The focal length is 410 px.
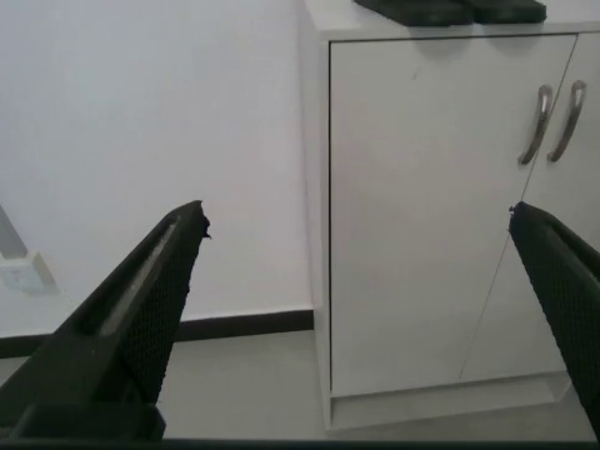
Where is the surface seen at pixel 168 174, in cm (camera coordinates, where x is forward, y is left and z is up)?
(67.9, 21.3, 8.3)

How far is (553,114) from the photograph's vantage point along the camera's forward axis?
0.396 m

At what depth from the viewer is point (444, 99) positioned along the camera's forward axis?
37.3 centimetres

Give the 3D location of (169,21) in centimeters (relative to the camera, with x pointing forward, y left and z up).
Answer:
(55.5, 17.3, 27.0)

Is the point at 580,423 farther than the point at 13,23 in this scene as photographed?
Yes

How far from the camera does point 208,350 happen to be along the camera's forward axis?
89.0cm

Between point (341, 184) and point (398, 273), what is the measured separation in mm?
161

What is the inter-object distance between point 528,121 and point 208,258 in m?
0.582

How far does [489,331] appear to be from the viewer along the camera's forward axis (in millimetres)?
622

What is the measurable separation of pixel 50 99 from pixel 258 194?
0.327m

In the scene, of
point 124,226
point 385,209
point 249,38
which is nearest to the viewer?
point 385,209

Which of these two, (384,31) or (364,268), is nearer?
(384,31)

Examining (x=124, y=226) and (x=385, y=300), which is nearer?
(x=385, y=300)

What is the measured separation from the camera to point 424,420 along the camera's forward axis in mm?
787

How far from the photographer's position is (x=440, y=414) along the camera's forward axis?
794mm

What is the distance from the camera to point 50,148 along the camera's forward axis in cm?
63.8

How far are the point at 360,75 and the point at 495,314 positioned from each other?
1.404ft

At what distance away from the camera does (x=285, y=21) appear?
56.2 cm

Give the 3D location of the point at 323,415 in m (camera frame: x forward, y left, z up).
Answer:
(0.792, -0.046, -0.373)

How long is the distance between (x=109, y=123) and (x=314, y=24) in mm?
408

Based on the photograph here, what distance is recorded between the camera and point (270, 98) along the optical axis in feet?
2.030

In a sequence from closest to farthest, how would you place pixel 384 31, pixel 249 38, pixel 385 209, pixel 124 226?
pixel 384 31 < pixel 385 209 < pixel 249 38 < pixel 124 226

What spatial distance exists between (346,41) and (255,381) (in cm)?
70.5
